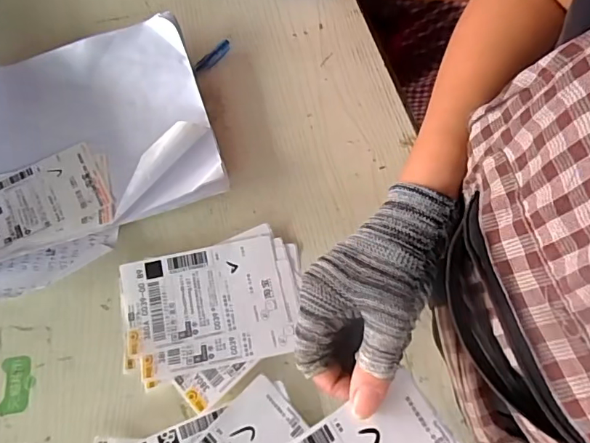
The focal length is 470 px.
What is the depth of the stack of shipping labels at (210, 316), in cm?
38.0
